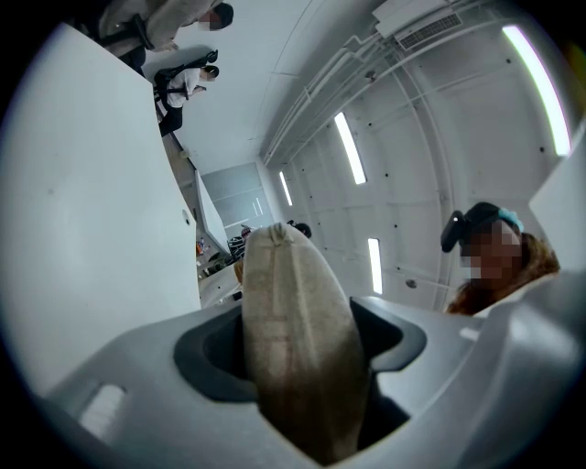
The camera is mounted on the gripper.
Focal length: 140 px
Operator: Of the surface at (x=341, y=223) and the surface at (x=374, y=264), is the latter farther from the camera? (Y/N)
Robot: N.
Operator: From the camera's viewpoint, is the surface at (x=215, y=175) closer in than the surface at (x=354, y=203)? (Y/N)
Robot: N.
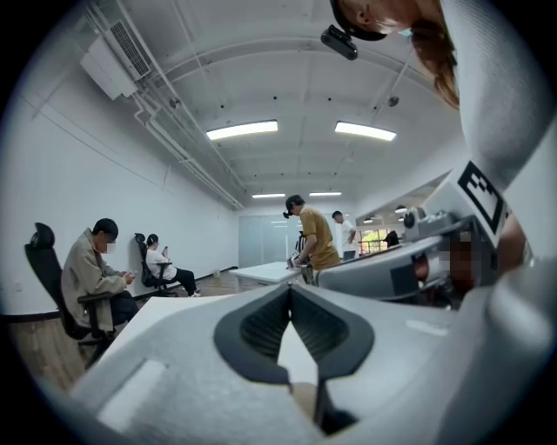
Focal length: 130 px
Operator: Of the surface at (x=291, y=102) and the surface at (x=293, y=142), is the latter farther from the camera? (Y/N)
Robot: Y.
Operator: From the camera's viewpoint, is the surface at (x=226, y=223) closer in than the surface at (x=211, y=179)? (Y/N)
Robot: N.
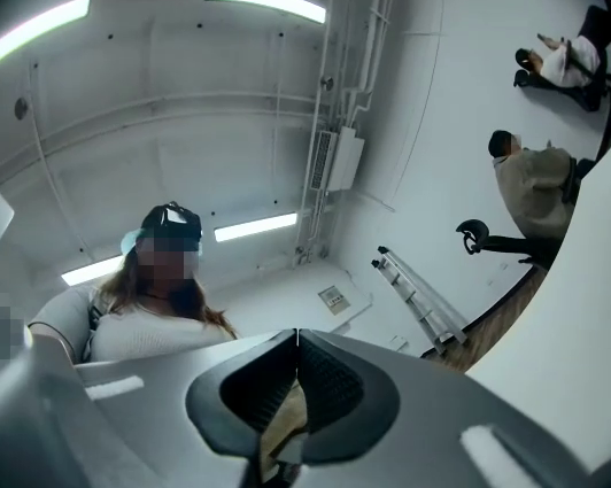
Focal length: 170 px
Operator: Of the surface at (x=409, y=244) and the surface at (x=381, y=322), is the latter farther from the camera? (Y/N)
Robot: Y.
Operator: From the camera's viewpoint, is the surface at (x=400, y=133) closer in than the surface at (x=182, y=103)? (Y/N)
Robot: N.
